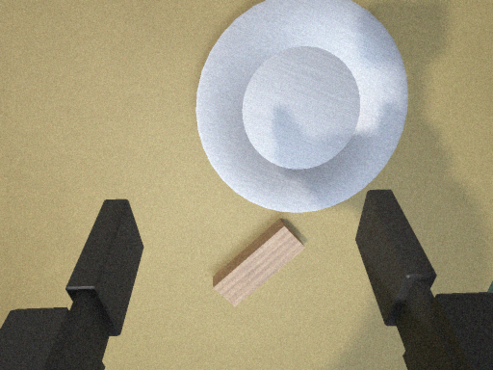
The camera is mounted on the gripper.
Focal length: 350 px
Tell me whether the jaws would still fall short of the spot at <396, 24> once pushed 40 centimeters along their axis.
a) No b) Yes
a)
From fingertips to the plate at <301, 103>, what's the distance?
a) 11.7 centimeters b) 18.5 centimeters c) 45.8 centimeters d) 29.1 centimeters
d)
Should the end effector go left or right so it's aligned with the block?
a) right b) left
a)
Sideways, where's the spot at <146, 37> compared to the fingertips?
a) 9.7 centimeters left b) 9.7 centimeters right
a)
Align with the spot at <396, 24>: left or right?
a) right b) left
a)
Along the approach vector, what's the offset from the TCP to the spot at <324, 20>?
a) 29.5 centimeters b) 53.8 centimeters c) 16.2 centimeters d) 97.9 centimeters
a)
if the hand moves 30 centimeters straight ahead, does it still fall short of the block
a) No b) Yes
a)
